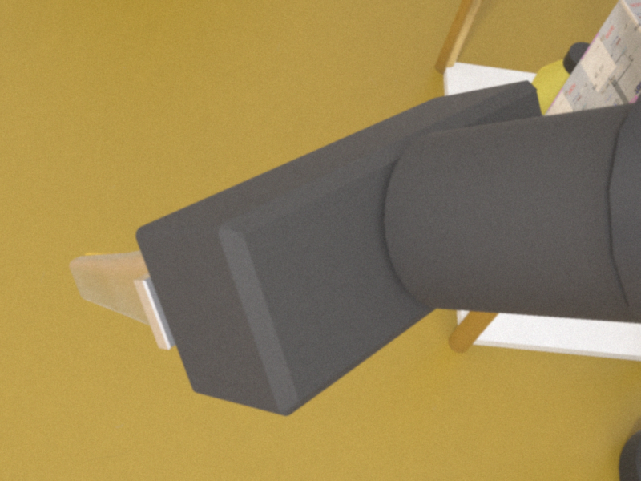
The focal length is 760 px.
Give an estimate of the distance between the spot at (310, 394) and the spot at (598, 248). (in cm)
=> Approximately 7.1 cm
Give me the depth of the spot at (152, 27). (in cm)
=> Approximately 75.5 cm
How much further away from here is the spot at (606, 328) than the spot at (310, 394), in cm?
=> Approximately 48.2 cm
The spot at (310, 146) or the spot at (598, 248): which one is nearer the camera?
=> The spot at (598, 248)
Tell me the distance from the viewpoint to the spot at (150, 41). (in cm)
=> Approximately 74.6 cm
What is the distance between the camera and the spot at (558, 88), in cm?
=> Approximately 63.9 cm
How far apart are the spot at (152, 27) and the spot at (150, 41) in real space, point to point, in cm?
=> Approximately 1.8 cm
